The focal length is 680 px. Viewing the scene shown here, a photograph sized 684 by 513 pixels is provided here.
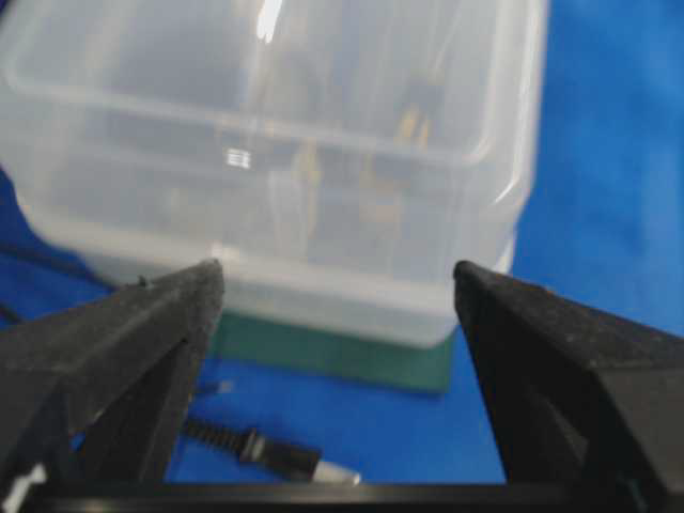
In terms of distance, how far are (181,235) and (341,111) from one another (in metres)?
0.138

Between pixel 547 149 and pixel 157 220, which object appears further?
pixel 547 149

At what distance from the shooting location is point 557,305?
0.124m

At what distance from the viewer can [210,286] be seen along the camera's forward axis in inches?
6.10

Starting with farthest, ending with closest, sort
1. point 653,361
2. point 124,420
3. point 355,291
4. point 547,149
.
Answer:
point 547,149
point 355,291
point 124,420
point 653,361

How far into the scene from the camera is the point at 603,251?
1.078 feet

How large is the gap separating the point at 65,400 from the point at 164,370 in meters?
0.048

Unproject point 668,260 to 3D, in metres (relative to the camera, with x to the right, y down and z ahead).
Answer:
(0.163, 0.004, 0.327)

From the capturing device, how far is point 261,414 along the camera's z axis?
292mm

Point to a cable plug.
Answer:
[261,448]

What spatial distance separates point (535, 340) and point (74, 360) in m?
0.071

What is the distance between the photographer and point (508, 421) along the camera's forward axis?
130 millimetres

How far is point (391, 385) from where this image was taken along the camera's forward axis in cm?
29.7

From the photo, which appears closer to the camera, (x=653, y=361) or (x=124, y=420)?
(x=653, y=361)

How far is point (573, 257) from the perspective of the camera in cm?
32.7

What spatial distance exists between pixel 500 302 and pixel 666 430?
0.045 m

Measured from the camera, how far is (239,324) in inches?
12.13

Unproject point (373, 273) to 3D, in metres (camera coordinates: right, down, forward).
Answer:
(0.015, 0.007, 0.241)
